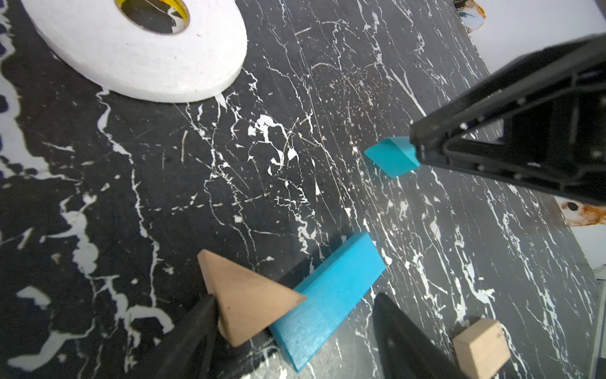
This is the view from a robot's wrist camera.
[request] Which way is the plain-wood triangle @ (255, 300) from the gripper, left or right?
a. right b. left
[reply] b
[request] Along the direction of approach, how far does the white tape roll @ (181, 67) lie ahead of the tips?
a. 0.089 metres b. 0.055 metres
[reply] a
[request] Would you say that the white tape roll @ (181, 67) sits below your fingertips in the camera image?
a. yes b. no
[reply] b
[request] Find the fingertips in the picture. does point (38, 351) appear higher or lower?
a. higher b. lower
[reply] b
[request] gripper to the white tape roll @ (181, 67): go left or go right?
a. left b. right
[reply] a
